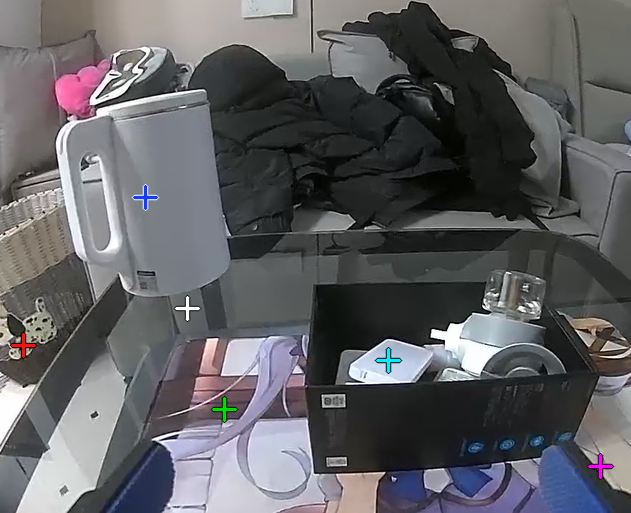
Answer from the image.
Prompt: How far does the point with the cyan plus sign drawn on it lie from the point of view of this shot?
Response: ~0.275 m

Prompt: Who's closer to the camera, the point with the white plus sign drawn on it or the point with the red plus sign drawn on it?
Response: the point with the white plus sign drawn on it

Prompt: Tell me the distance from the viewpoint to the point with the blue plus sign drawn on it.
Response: ~0.439 m

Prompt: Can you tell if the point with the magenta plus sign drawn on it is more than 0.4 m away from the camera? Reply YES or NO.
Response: NO

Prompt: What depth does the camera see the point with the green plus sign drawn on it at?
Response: ~0.302 m

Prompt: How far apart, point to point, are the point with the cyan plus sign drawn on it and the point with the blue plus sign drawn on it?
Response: ~0.309 m

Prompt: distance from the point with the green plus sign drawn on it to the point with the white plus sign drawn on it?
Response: ~0.176 m

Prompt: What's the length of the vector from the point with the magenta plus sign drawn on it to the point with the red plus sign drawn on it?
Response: ~1.158 m

